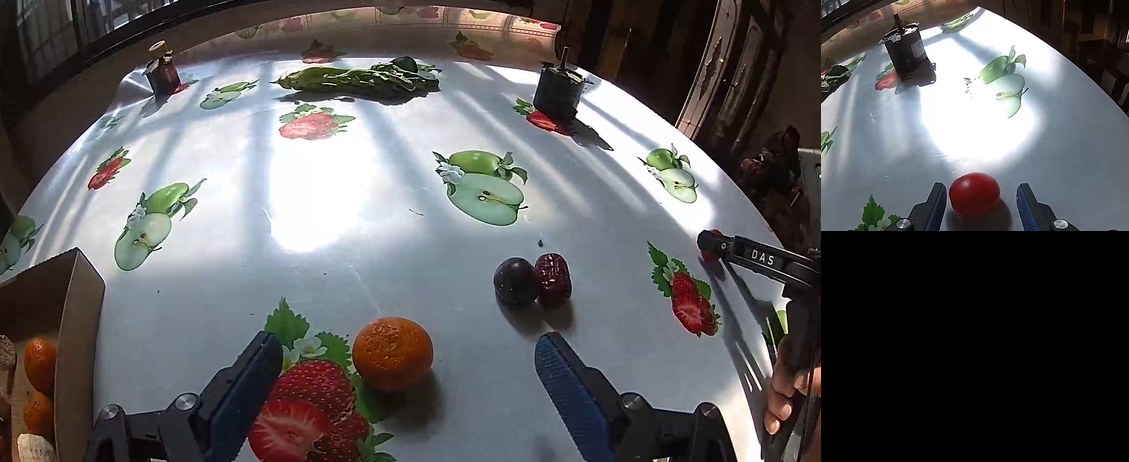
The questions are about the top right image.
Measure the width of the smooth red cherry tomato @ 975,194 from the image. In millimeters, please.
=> About 32 millimeters across.
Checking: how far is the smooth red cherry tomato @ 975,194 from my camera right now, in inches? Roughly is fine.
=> It's 4 inches away.
